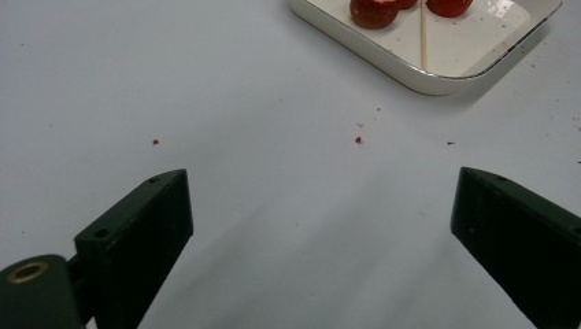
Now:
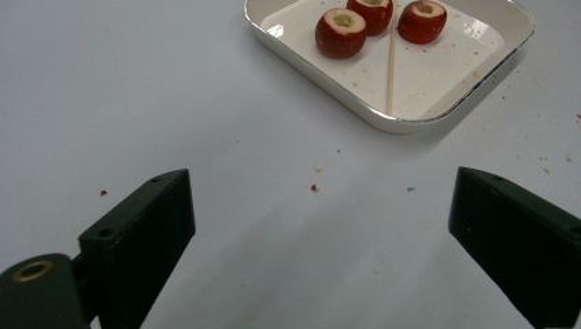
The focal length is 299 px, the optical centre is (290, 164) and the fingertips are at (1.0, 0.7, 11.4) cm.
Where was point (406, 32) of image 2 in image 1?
[436, 5]
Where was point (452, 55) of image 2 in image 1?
[481, 28]
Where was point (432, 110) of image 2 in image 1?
[466, 73]
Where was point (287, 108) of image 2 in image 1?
[325, 71]
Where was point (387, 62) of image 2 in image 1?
[419, 32]
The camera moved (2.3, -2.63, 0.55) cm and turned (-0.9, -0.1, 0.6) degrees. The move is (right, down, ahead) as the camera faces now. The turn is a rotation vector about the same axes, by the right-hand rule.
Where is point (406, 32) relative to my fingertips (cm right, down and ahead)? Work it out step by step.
Same point in image 1: (436, 5)
Lens distortion: small
With the camera's turn undone = (436, 5) rotated by (0.9, 0.1, -0.6) degrees = (436, -3)
Parallax in y = -3 - 32 = -35 px
Pixels from centre = -3 - 164 = -167 px
Depth = (focal length × move down - pixels from centre × move ahead) / parallax = (299 × (-2.63) - (-167) × 0.55) / (-35) = (-786.37 - (-91.85)) / (-35) = -694.52 / (-35) = 19.8 cm
Right of the camera ≈ 7.7 cm
Down from the camera ≈ -8.9 cm
From the fingertips = (right, down, depth) - fingertips = (7.7, -8.9, 19.8) - (1.0, 0.7, 11.4) = (6.7, -9.6, 8.4) cm
Would closing now pinch that exact spot? no
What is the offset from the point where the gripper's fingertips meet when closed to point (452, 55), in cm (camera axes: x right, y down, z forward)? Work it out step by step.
Same point in image 1: (481, 28)
Lens distortion: small
With the camera's turn undone = (481, 28) rotated by (0.9, 0.1, -0.6) degrees = (482, 20)
Parallax in y = 20 - 55 = -35 px
Pixels from centre = 20 - 164 = -144 px
Depth = (focal length × move down - pixels from centre × move ahead) / parallax = (299 × (-2.63) - (-144) × 0.55) / (-35) = (-786.37 - (-79.2)) / (-35) = -707.17 / (-35) = 20.2 cm
Right of the camera ≈ 11.1 cm
Down from the camera ≈ -7.5 cm
From the fingertips = (right, down, depth) - fingertips = (11.1, -7.5, 20.2) - (1.0, 0.7, 11.4) = (10.1, -8.2, 8.8) cm
Would closing now pinch that exact spot? no
